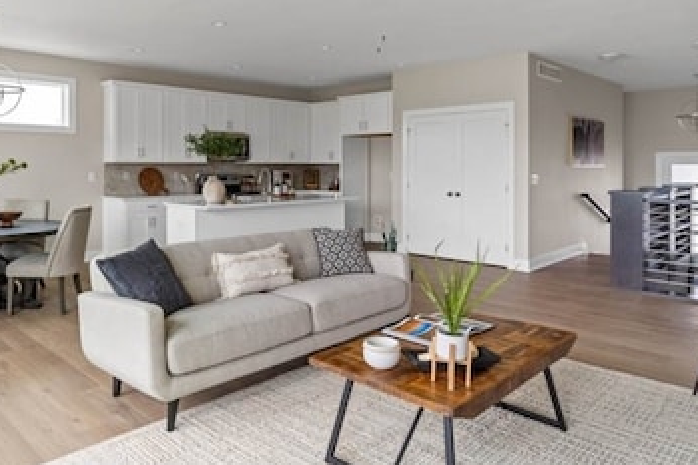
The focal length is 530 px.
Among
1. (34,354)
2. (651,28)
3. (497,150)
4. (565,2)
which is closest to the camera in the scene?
(34,354)

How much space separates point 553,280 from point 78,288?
195 inches

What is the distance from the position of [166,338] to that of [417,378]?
1.23 meters

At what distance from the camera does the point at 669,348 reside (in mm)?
4031

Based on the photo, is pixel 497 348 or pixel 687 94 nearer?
pixel 497 348

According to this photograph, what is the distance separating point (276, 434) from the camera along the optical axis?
266 cm

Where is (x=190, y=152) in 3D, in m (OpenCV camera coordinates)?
(-2.33, -1.18, 7.44)

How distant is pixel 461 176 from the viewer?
7.14 meters

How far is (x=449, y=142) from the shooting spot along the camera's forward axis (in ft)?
23.6

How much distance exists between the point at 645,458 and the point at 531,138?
4549 millimetres

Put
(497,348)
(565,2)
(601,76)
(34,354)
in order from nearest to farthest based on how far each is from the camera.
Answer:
1. (497,348)
2. (34,354)
3. (565,2)
4. (601,76)

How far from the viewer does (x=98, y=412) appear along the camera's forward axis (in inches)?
112

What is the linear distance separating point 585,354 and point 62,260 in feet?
13.6

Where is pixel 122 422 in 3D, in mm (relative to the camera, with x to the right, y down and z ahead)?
(-1166, 949, 2751)

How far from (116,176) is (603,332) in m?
5.93

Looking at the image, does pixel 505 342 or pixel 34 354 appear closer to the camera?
pixel 505 342

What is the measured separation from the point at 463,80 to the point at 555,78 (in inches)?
46.2

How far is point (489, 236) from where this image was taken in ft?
22.9

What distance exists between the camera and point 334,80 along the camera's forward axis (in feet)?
27.7

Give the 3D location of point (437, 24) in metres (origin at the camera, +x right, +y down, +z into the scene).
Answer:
(0.86, -2.06, 5.08)

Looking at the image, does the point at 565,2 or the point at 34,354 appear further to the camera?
the point at 565,2

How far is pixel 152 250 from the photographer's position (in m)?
3.10

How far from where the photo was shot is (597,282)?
6138mm
